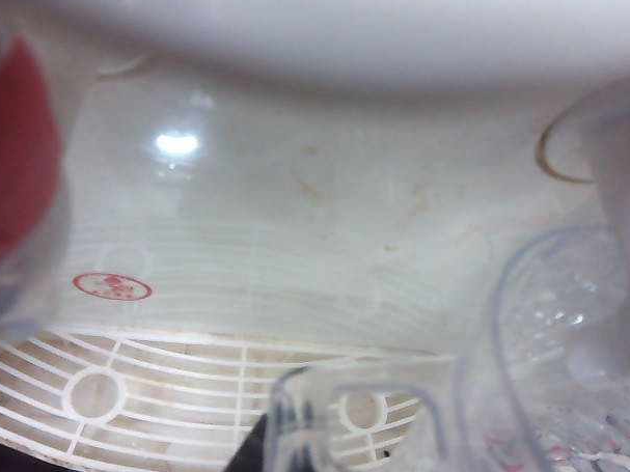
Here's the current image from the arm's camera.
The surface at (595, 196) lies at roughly 0.111 metres from the camera.
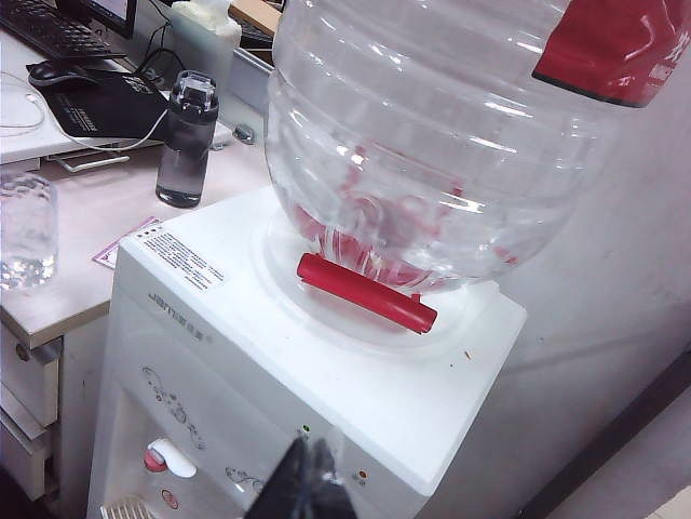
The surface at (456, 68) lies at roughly 0.248 metres from the camera.
